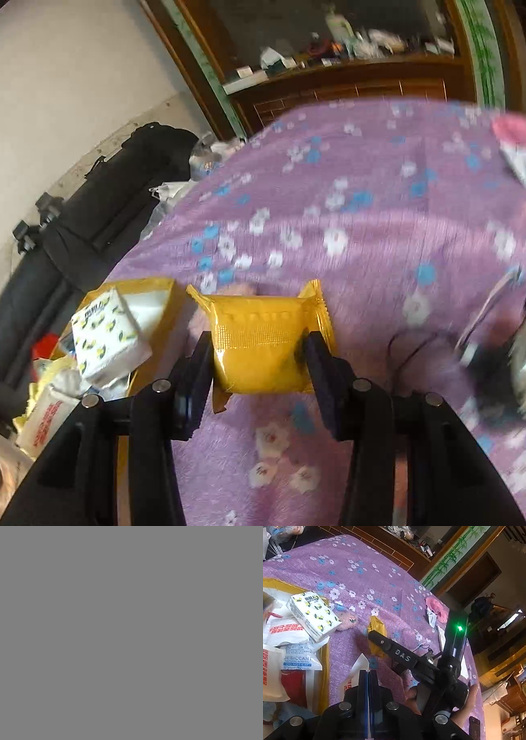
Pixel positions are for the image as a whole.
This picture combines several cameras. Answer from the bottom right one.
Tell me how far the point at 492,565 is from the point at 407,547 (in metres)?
4.044

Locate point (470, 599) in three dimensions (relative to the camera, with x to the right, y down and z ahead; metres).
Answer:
(2.394, -1.013, 4.365)

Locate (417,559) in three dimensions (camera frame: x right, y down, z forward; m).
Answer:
(0.221, -0.632, 1.255)

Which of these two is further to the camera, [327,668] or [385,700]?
[327,668]

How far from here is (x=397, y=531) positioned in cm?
109.6

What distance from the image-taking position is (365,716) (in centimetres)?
7.2

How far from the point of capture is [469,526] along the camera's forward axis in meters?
1.026

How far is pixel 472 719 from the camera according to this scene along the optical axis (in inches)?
17.32

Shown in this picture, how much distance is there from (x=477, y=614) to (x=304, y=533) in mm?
3307

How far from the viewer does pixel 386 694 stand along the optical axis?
9.2 centimetres

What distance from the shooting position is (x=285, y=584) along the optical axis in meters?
0.226

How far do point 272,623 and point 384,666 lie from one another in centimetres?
22.2

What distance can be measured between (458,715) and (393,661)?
209mm

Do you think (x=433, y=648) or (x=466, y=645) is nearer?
(x=433, y=648)

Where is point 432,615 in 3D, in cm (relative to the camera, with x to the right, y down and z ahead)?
(16.1, -7.2, 64.6)

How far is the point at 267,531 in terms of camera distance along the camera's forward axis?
24.82 inches

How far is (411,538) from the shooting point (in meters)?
1.183

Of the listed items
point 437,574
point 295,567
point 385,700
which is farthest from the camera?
point 437,574

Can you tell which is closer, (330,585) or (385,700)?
(385,700)

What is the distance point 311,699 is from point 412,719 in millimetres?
179

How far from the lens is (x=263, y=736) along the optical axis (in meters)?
0.092

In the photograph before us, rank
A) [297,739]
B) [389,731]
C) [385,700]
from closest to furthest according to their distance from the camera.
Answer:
1. [297,739]
2. [389,731]
3. [385,700]

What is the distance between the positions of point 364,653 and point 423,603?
1.586 ft
